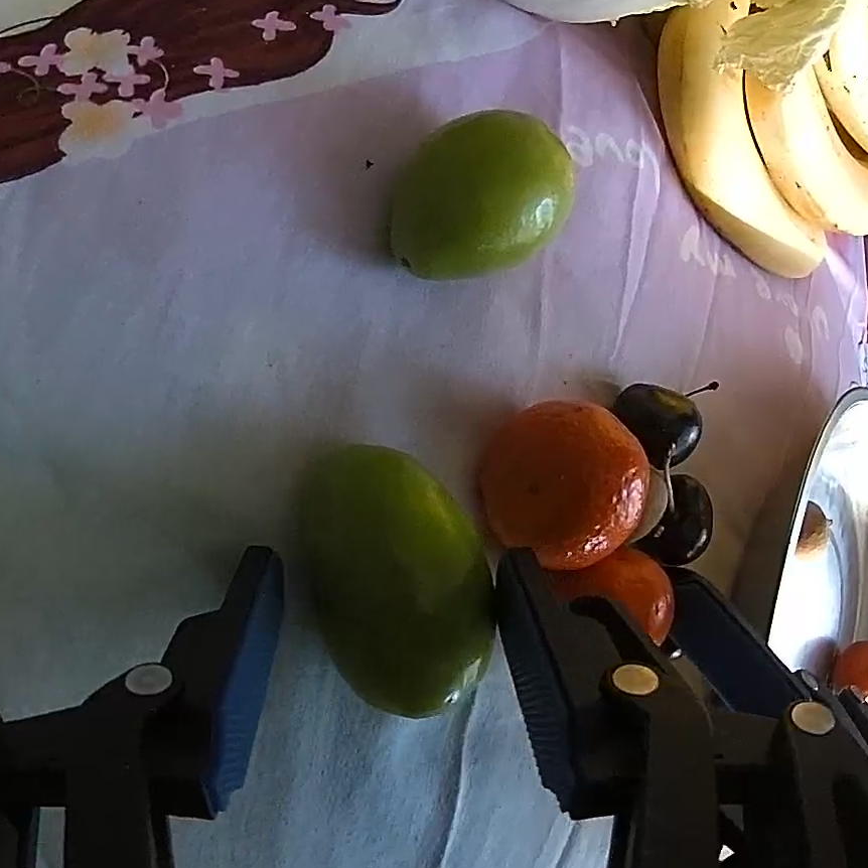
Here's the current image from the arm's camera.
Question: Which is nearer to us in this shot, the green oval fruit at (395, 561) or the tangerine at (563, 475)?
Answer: The green oval fruit.

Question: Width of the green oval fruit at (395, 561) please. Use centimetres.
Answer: Approximately 3.4 cm.

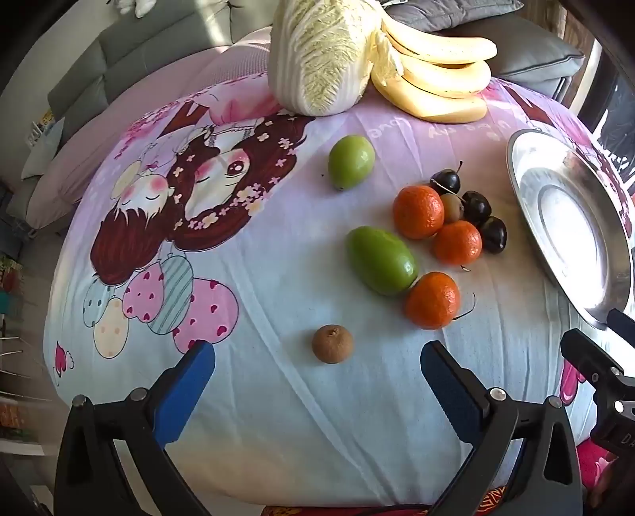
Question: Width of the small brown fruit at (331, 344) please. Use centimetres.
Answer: Approximately 2.6 cm.

